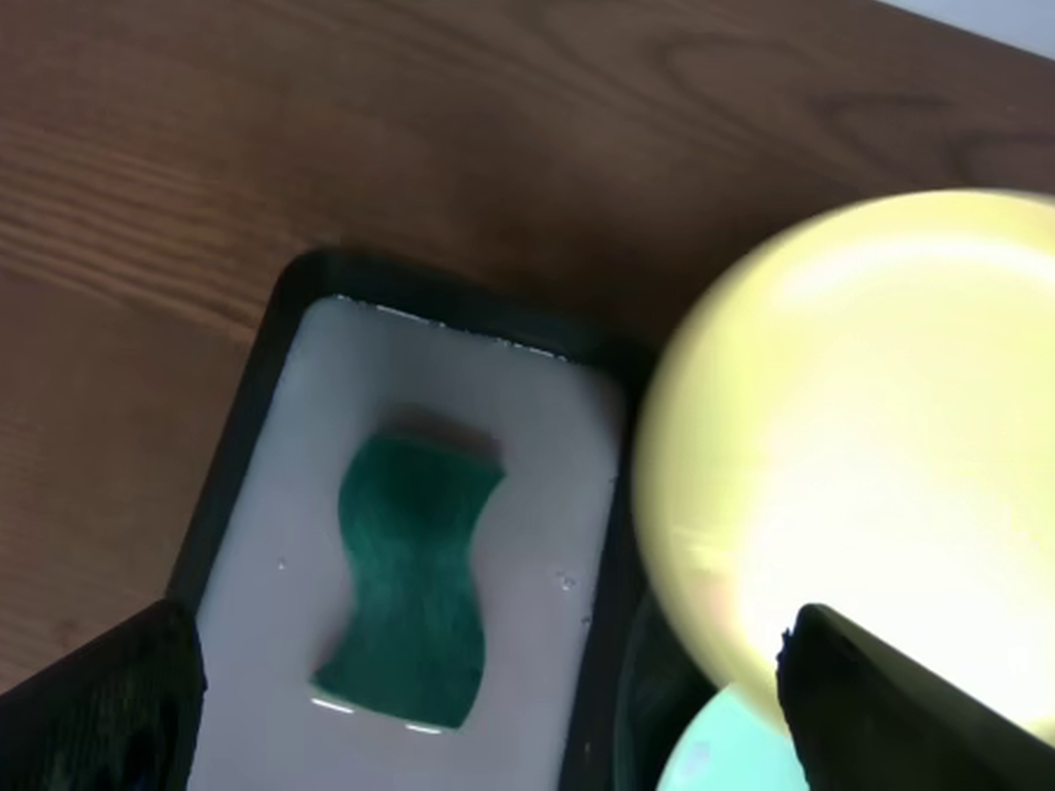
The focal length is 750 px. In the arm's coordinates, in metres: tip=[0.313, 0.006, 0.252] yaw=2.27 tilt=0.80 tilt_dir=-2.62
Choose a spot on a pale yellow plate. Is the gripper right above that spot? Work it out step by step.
Pale yellow plate: pixel (933, 454)
Where the gripper would land: (391, 630)
Error right in the image ~ 0.164 m
Error up in the image ~ 0.055 m
Image right, in the arm's axes = (cos(yaw), sin(yaw)) = (cos(2.27), sin(2.27)) = (-0.644, 0.765)
Image up, in the arm's axes = (-sin(yaw), cos(yaw)) = (-0.765, -0.644)
Move = error right * image right + error up * image up = 0.164 * (-0.644, 0.765) + 0.055 * (-0.765, -0.644) = (-0.148, 0.090) m
Target = tip + move = (0.313, 0.006) + (-0.148, 0.090) = (0.165, 0.096) m
Distance to move = sqrt((-0.148)**2 + 0.090**2) = 0.173 m
Lined up (within 0.02 m)? 0.173 >= 0.02, so no
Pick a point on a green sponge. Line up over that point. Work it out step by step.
Green sponge: pixel (403, 671)
Where the gripper would land: (391, 630)
Error right in the image ~ 0.006 m
Error up in the image ~ -0.017 m
Image right, in the arm's axes = (cos(yaw), sin(yaw)) = (cos(2.27), sin(2.27)) = (-0.644, 0.765)
Image up, in the arm's axes = (-sin(yaw), cos(yaw)) = (-0.765, -0.644)
Move = error right * image right + error up * image up = 0.006 * (-0.644, 0.765) + (-0.017) * (-0.765, -0.644) = (0.009, 0.016) m
Target = tip + move = (0.313, 0.006) + (0.009, 0.016) = (0.322, 0.022) m
Distance to move = sqrt(0.009**2 + 0.016**2) = 0.018 m
Lined up already (within 0.02 m)? 0.018 < 0.02, so yes
